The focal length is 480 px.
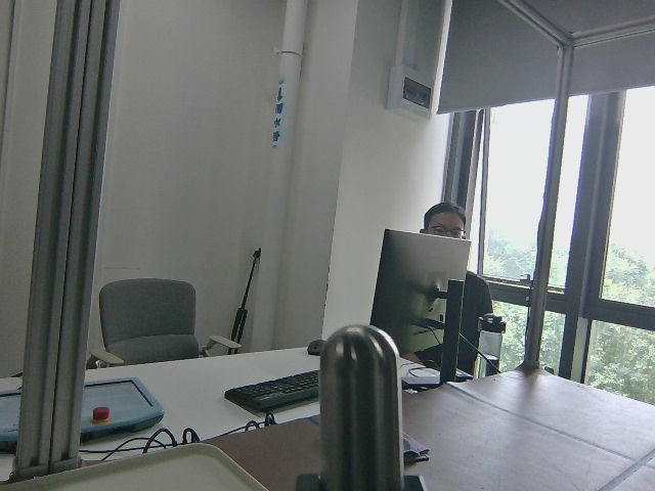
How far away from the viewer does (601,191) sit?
2567mm

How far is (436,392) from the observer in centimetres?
105.6

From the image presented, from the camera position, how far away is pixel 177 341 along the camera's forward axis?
2.147 metres

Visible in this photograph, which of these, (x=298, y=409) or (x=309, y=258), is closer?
(x=298, y=409)

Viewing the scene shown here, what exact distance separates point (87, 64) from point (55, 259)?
0.222 metres

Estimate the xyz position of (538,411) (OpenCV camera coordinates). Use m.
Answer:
(0.441, 0.342, 0.995)

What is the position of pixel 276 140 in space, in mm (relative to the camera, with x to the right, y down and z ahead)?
(-287, -605, 2673)

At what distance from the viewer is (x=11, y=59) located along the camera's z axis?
6.838 feet

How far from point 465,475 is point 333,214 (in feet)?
6.171

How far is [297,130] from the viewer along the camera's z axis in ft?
8.827

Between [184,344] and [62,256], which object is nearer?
[62,256]

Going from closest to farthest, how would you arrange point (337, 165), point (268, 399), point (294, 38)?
1. point (268, 399)
2. point (337, 165)
3. point (294, 38)

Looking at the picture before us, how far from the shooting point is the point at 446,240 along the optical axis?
4.493ft

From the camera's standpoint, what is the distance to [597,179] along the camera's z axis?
8.393ft

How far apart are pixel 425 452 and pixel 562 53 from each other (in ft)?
3.651

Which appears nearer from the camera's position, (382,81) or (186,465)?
(186,465)

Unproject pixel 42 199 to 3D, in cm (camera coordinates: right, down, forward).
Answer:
(-31.7, -5.4, 52.7)

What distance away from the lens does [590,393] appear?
1164mm

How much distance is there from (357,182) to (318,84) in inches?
22.71

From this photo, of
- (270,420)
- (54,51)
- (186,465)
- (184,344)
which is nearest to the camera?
(54,51)

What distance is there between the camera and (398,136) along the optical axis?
109.16 inches

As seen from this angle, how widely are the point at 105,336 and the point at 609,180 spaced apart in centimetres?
260.5

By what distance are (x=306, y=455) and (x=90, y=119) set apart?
0.533 m
